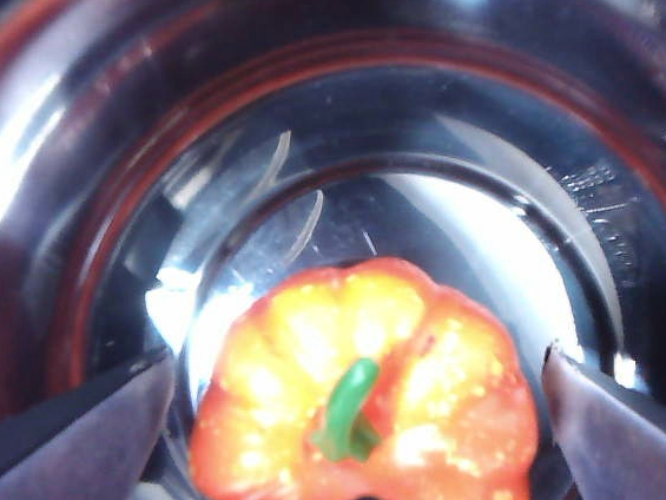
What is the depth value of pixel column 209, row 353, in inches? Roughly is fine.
7
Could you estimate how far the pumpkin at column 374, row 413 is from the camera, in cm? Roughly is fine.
10
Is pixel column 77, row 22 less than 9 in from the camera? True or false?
True
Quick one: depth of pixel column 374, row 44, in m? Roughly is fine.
0.15
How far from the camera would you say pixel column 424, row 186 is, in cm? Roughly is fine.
18
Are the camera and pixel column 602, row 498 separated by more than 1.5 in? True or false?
True
